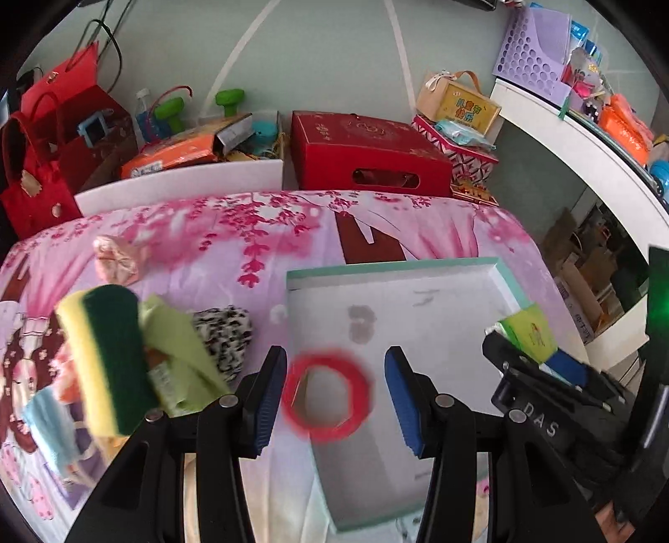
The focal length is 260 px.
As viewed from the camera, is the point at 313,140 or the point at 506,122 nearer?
the point at 313,140

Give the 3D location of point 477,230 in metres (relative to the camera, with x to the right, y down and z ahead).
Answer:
(0.249, -0.099, 0.386)

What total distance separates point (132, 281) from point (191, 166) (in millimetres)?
211

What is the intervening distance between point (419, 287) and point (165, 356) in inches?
10.51

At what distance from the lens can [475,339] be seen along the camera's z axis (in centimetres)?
25.7

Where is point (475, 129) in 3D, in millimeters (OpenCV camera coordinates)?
(407, -453, 552)

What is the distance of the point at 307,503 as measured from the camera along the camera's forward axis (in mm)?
148

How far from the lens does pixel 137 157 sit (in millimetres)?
350

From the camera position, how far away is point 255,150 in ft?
1.56

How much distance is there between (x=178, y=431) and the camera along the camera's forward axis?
62 mm

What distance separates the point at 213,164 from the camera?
336 mm

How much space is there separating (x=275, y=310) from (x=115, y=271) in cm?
19.7

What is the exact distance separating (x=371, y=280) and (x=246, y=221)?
0.18 meters

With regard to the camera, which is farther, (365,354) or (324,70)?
(324,70)

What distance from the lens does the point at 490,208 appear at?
462 mm

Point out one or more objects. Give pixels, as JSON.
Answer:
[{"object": "red ring", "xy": [328, 395]}]

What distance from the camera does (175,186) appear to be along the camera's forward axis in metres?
0.33

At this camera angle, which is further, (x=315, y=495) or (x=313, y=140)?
(x=313, y=140)
